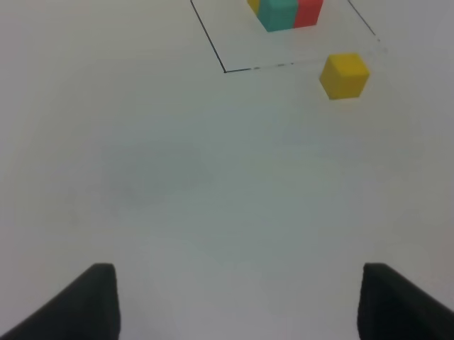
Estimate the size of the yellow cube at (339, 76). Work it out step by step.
True span ≈ 6.0 cm
Opposite edges: (320, 78), (368, 74)
Span in pixels = √((368 − 320)² + (78 − 74)²) = 48 px
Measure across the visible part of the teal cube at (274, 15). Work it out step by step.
True span ≈ 5.4 cm
Opposite edges: (257, 15), (295, 15)
Span in pixels = 295 − 257 = 38 px
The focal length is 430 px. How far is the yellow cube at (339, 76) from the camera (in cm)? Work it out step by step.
Depth = focal length × true span ÷ span in pixels = 430 × 6.0 ÷ 48 = 53.8 cm
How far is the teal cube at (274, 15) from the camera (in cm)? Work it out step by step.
Depth = focal length × true span ÷ span in pixels = 430 × 5.4 ÷ 38 = 61.1 cm
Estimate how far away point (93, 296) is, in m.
0.100
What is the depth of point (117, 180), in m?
0.417
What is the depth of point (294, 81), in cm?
53.9
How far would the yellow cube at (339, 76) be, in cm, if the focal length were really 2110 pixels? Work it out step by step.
Depth = focal length × true span ÷ span in pixels = 2110 × 6.0 ÷ 48 = 263.8 cm
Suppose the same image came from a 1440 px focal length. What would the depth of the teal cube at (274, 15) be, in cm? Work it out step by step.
Depth = focal length × true span ÷ span in pixels = 1440 × 5.4 ÷ 38 = 204.6 cm
